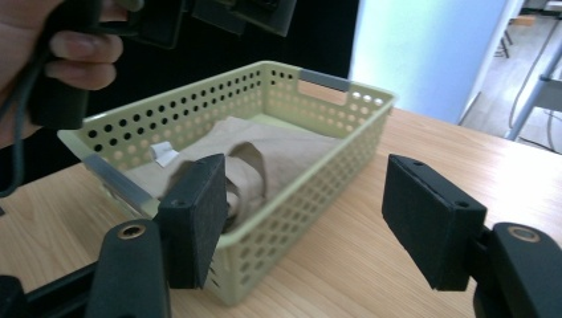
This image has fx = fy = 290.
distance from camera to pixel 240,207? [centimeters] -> Approximately 25.3 cm.
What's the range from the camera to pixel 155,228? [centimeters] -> 6.6 cm or so.
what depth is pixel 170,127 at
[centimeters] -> Pixel 170,127 sits about 33.7 cm away.
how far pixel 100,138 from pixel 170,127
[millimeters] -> I get 77 mm.
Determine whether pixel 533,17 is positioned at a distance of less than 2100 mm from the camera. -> No.
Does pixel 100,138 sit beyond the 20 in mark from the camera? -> No.
